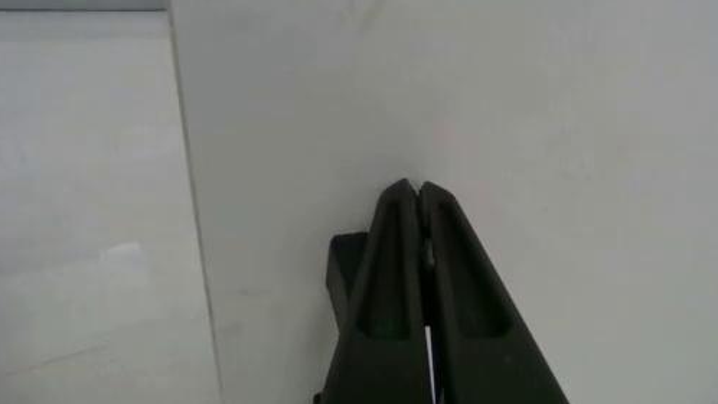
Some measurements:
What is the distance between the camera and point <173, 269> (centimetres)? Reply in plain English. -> The distance from the camera to point <173, 269> is 90.9 cm.
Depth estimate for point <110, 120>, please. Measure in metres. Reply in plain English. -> Measured from the camera, point <110, 120> is 1.135 m away.
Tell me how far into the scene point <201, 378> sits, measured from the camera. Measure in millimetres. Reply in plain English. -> From the lens, point <201, 378> is about 786 mm away.
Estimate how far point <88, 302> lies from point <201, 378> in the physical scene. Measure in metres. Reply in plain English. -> The distance separating point <201, 378> and point <88, 302> is roughly 0.237 m.
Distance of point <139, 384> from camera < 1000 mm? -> yes
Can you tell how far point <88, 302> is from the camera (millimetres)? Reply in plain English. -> The camera sees point <88, 302> at a depth of 818 mm.
